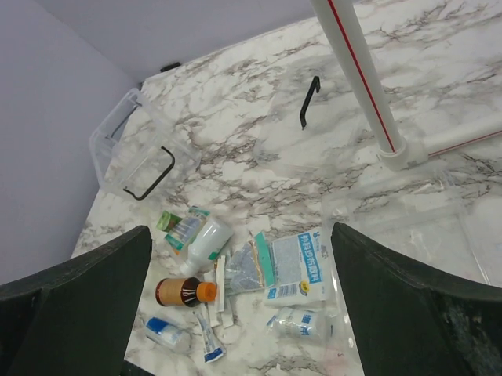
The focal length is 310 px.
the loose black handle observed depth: 46.9 cm
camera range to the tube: 44.1 cm
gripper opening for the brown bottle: 4.0 cm
